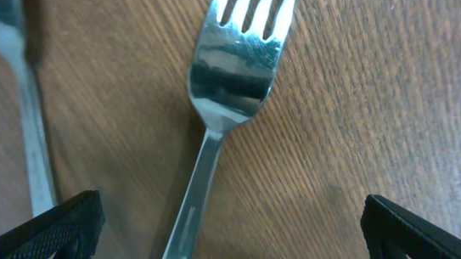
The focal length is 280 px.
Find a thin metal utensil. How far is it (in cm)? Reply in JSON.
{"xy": [233, 69], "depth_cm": 9.0}
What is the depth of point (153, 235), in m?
0.145
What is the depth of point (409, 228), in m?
0.070
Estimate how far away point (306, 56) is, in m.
0.095
